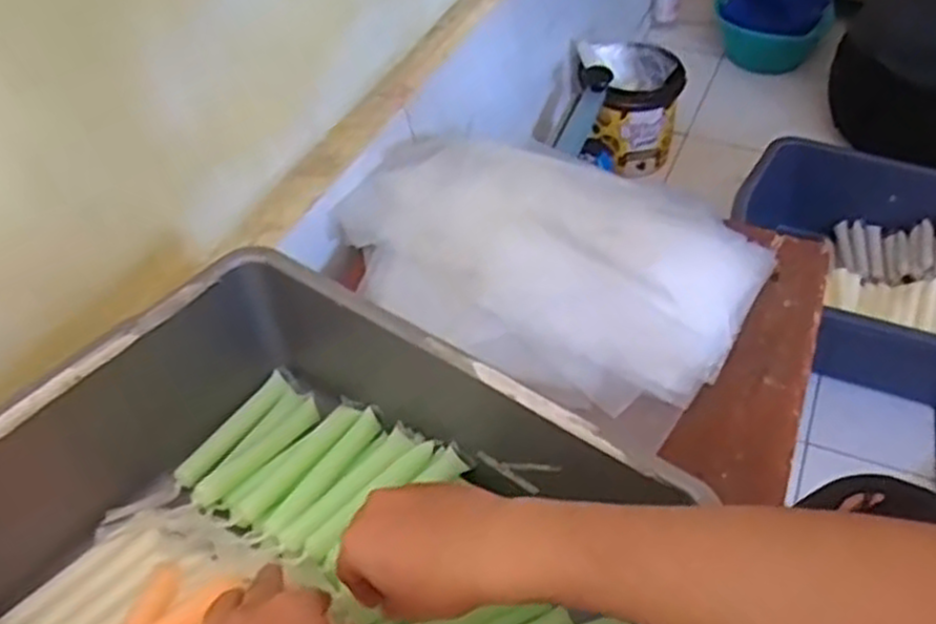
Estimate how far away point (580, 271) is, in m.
0.735
